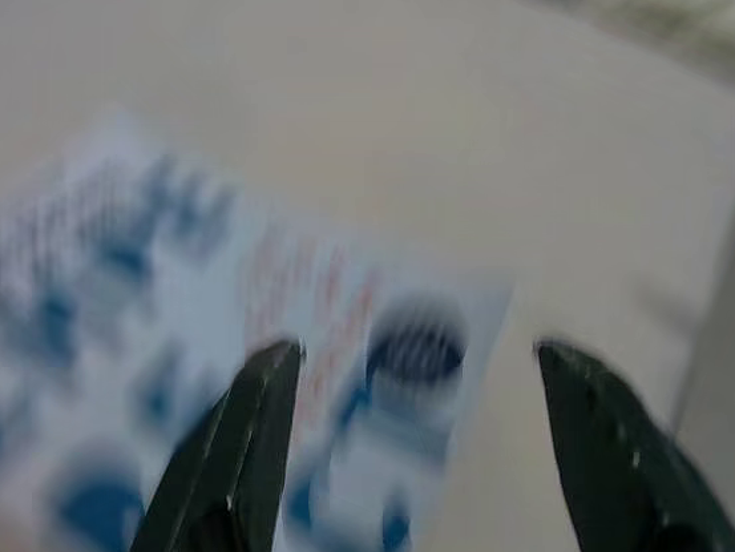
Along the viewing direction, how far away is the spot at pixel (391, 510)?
The spot at pixel (391, 510) lies at roughly 17.0 cm from the camera.
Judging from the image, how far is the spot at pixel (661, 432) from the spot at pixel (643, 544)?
As the crow flies, the spot at pixel (661, 432) to the spot at pixel (643, 544) is 1.6 cm.
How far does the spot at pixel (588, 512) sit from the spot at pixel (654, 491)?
distance from the spot at pixel (654, 491) to the spot at pixel (588, 512) is roughly 1.7 cm
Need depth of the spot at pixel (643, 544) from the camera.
Along the camera's viewing axis, the spot at pixel (643, 544) is 7.0 cm out.
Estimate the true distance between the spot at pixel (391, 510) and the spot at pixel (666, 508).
The distance separating the spot at pixel (391, 510) and the spot at pixel (666, 508) is roughly 11.6 cm.
